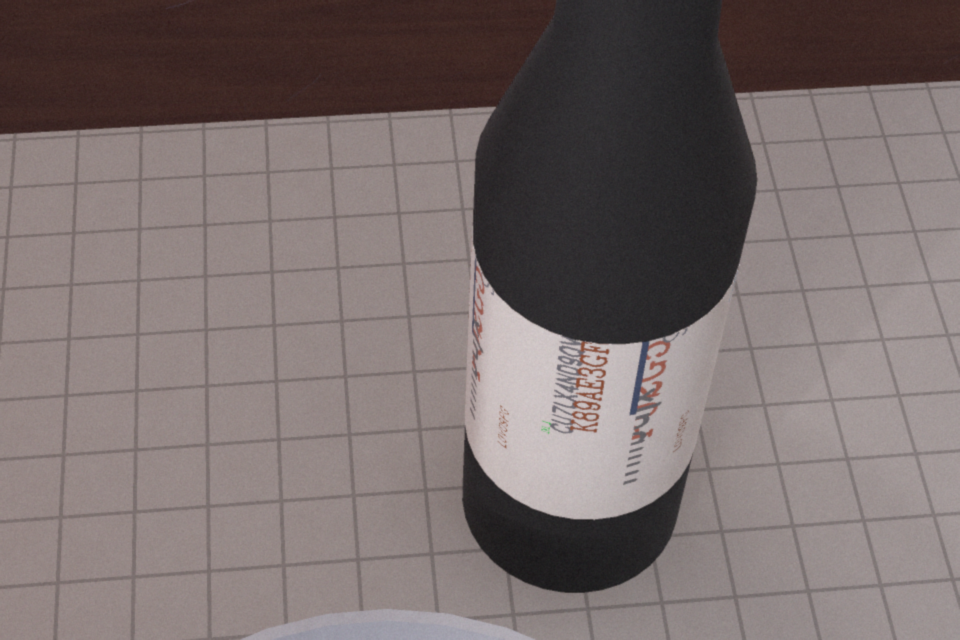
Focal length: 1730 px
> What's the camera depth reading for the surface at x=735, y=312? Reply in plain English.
Looking through the camera, the surface at x=735, y=312 is about 51.7 cm away.
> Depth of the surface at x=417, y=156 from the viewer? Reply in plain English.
The camera is separated from the surface at x=417, y=156 by 54.9 cm.
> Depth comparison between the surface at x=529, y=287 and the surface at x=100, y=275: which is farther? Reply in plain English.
Between the surface at x=529, y=287 and the surface at x=100, y=275, the greater distance from the camera belongs to the surface at x=100, y=275.
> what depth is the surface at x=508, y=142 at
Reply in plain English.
The depth of the surface at x=508, y=142 is 34.9 cm.
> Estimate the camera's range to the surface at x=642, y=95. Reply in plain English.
From the lens, the surface at x=642, y=95 is about 32.5 cm away.
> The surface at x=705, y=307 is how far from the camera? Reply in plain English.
In this image, the depth of the surface at x=705, y=307 is roughly 36.9 cm.
